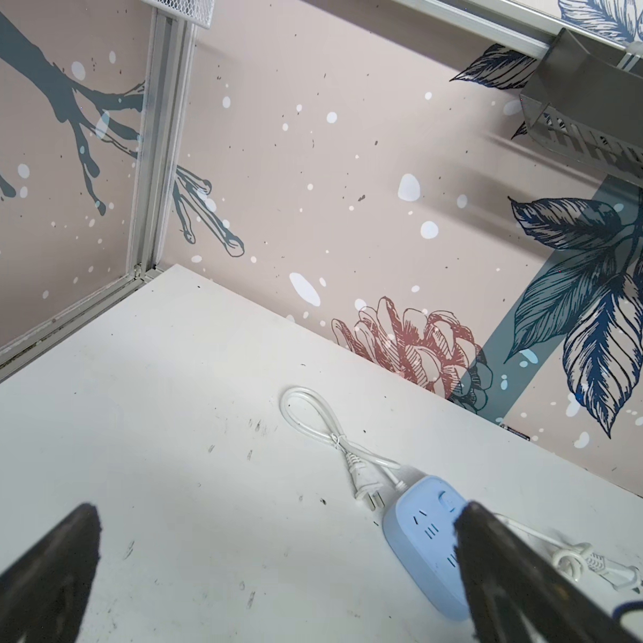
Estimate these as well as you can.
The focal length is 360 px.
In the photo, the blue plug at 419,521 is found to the right of the gripper.
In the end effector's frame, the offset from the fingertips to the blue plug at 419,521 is 0.138 m to the right, 0.228 m down and 0.159 m forward.
